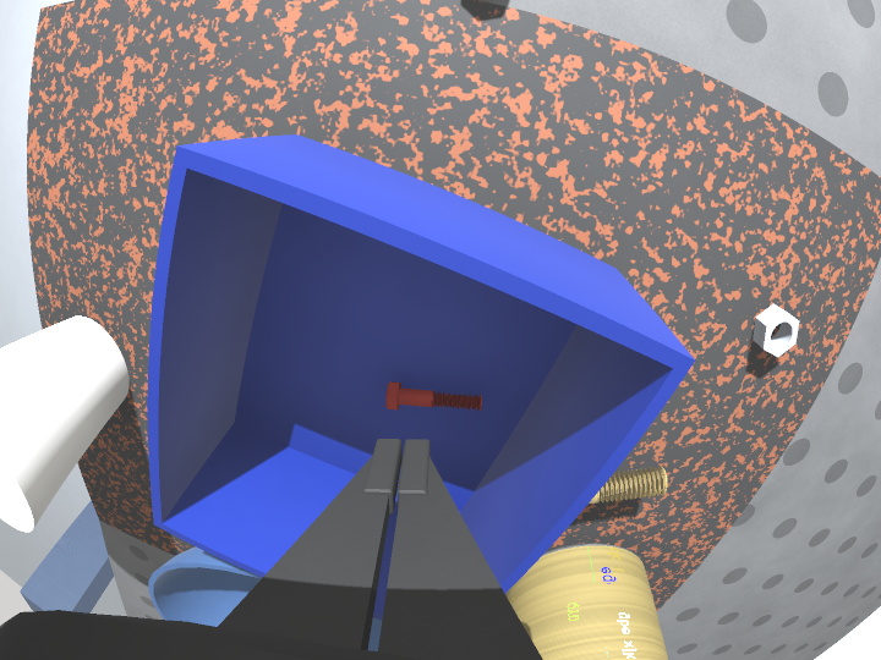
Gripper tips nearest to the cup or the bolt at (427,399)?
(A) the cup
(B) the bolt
(B) the bolt

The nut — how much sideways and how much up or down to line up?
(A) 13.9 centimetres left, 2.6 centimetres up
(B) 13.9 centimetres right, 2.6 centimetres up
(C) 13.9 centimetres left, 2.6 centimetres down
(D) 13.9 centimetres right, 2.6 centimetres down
(B) 13.9 centimetres right, 2.6 centimetres up

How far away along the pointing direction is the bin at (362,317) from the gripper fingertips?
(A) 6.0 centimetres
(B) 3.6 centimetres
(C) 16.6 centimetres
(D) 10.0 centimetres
(B) 3.6 centimetres

